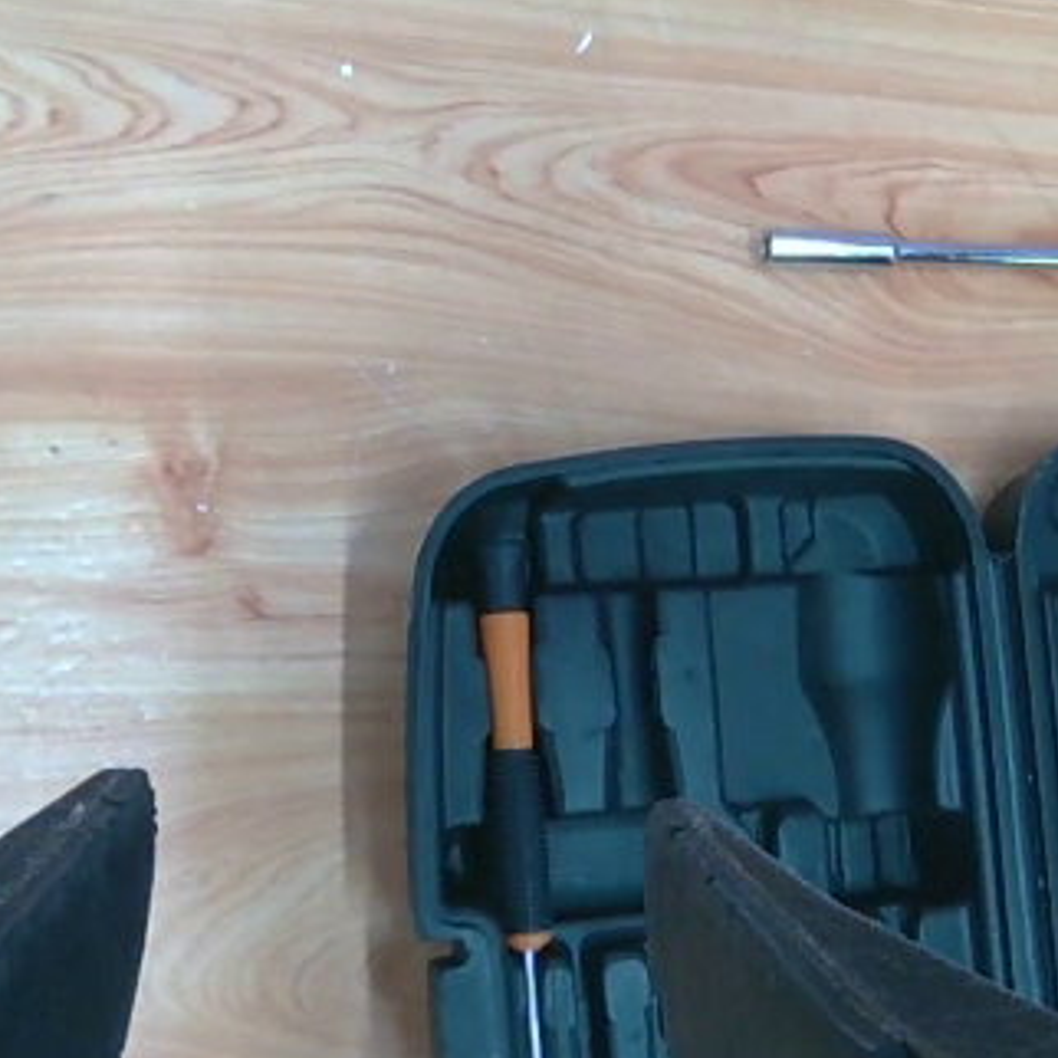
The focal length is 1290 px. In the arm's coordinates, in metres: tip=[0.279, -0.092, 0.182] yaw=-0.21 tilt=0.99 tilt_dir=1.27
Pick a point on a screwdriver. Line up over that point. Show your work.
Screwdriver: at (517, 816)
Where the gripper would land: (305, 804)
Offset right in the picture ≈ 0.047 m
Offset up in the picture ≈ -0.001 m
Picture right, in the arm's axes = (cos(yaw), sin(yaw)) = (cos(-0.21), sin(-0.21)) = (0.978, -0.208)
Picture up, in the arm's axes = (-sin(yaw), cos(yaw)) = (0.208, 0.978)
Move = offset right × picture right + offset up × picture up = 0.047 × (0.978, -0.208) + (-0.001) × (0.208, 0.978) = (0.046, -0.011) m
Goal = tip + move = (0.279, -0.092) + (0.046, -0.011) = (0.325, -0.103) m
Length of the move = √(0.046² + (-0.011)²) = 0.047 m
Lined up already (within 0.02 m)? 0.047 ≥ 0.02, so no
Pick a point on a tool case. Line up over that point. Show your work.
Tool case: at (793, 635)
Where the gripper would land: (305, 804)
Offset right in the picture ≈ 0.119 m
Offset up in the picture ≈ 0.045 m
Picture right, in the arm's axes = (cos(yaw), sin(yaw)) = (cos(-0.21), sin(-0.21)) = (0.978, -0.208)
Picture up, in the arm's axes = (-sin(yaw), cos(yaw)) = (0.208, 0.978)
Move = offset right × picture right + offset up × picture up = 0.119 × (0.978, -0.208) + 0.045 × (0.208, 0.978) = (0.126, 0.019) m
Goal = tip + move = (0.279, -0.092) + (0.126, 0.019) = (0.405, -0.073) m
Length of the move = √(0.126² + 0.019²) = 0.127 m
Lined up already (within 0.02 m)? 0.127 ≥ 0.02, so no
